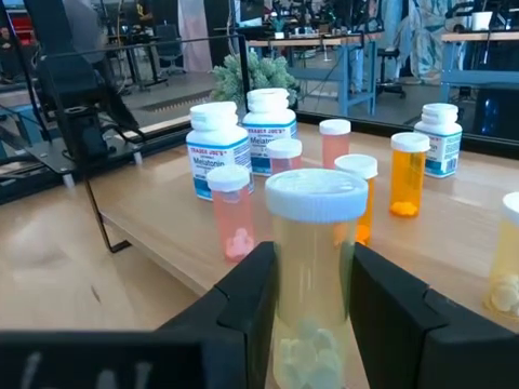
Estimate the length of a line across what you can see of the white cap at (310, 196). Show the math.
Physical span ≈ 2.4 cm
Edge pixels: (266, 196), (367, 196)
Span in pixels = 367 − 266 = 101 px
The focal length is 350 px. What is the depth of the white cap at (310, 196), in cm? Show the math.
Distance from the camera = focal length × physical span ÷ span in pixels = 350 × 2.4 ÷ 101 = 8.3 cm
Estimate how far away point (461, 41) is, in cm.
342.8
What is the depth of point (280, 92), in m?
0.336
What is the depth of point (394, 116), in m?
3.961
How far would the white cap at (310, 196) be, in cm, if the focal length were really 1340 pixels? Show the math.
Distance from the camera = focal length × physical span ÷ span in pixels = 1340 × 2.4 ÷ 101 = 31.8 cm
